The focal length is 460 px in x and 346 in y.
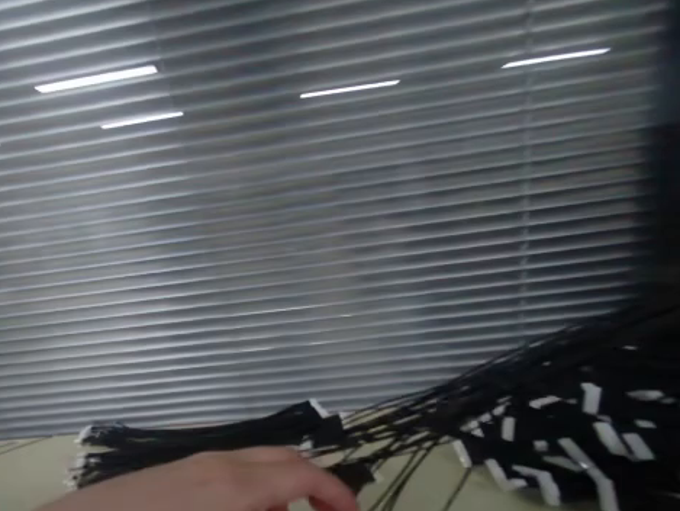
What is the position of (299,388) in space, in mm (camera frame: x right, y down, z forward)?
(-47, 226, 575)

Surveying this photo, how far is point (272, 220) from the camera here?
1.798 feet

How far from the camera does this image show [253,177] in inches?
21.26

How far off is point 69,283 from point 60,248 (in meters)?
0.06

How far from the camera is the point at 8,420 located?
54.8 cm

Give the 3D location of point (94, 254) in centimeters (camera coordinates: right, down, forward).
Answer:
(-29.3, -0.8, 51.9)

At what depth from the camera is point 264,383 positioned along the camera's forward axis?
577mm

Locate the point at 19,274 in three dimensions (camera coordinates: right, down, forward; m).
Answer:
(-0.399, 0.023, 0.511)

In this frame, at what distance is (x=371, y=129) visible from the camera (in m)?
0.55

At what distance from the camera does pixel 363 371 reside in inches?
23.31

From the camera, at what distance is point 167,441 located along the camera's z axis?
50.1cm

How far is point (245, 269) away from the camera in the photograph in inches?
21.60

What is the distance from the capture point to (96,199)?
1.689ft
